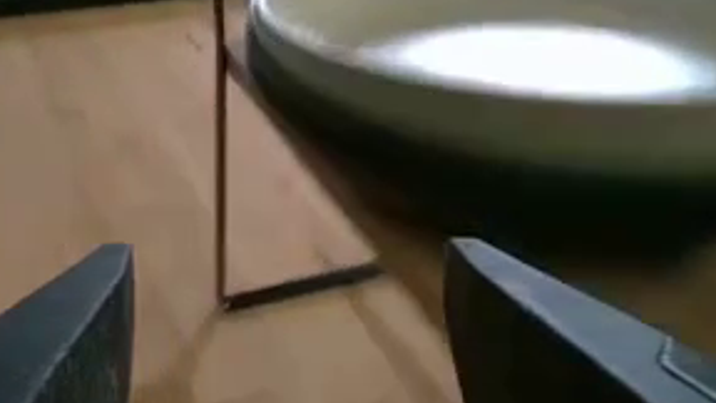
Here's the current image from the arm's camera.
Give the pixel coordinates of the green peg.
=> I'd need a view that shows the green peg, and this one doesn't.
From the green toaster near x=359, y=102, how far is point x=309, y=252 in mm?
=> I can't see the green toaster here.
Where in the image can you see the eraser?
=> I can't answer that: there isn't an eraser in the photo.
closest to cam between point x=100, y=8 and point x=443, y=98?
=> point x=443, y=98
